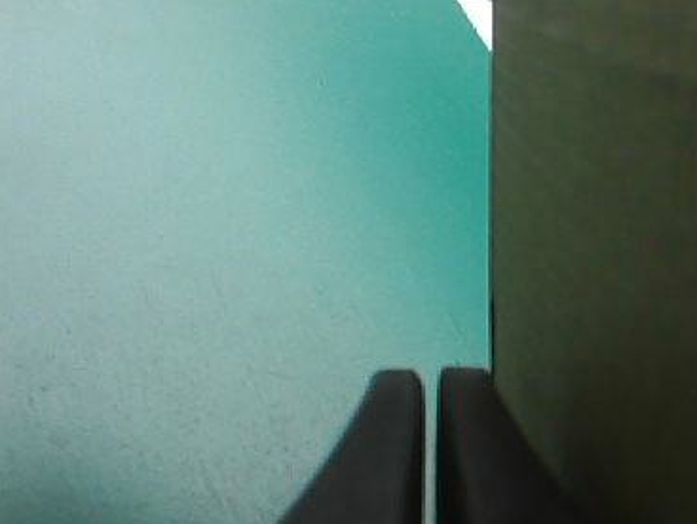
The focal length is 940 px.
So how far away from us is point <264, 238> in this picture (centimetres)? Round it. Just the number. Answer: 59
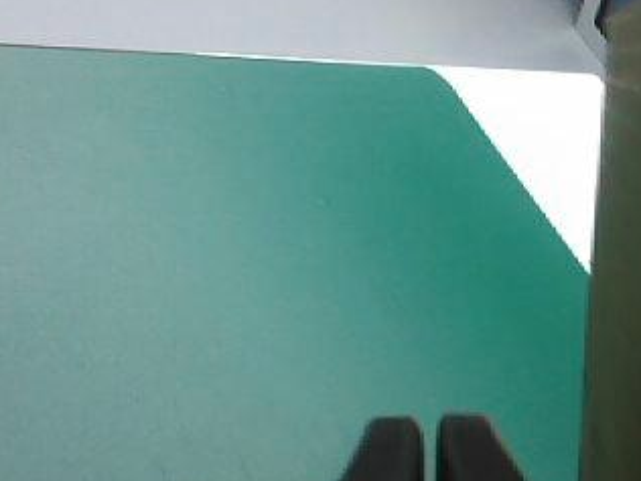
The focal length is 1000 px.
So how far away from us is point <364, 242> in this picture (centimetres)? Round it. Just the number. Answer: 71
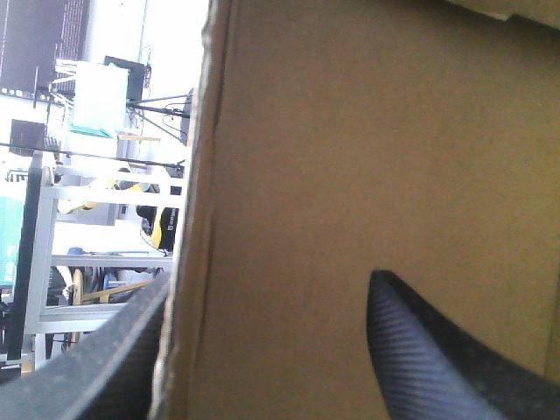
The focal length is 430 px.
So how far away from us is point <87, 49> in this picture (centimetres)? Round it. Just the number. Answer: 415
